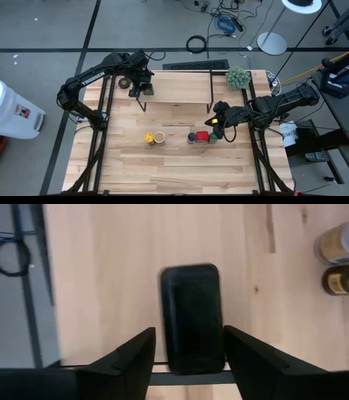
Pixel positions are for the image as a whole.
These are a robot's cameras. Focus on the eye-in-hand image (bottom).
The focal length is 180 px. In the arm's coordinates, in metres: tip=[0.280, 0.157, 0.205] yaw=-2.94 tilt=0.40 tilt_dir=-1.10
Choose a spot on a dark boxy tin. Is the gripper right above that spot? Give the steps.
Dark boxy tin: at (191, 302)
Spot straight below the gripper: (192, 334)
Offset right in the image ~ 0.000 m
Offset up in the image ~ 0.018 m
Image right, in the arm's axes = (cos(yaw), sin(yaw)) = (cos(-2.94), sin(-2.94)) = (-0.980, -0.200)
Image up, in the arm's axes = (-sin(yaw), cos(yaw)) = (0.200, -0.980)
Move = offset right * image right + offset up * image up = 0.000 * (-0.980, -0.200) + 0.018 * (0.200, -0.980) = (0.004, -0.018) m
New position = tip + move = (0.280, 0.157) + (0.004, -0.018) = (0.284, 0.139) m
Length of the move = sqrt(0.004**2 + (-0.018)**2) = 0.018 m
Lined up (within 0.02 m)? 0.018 < 0.02, so yes
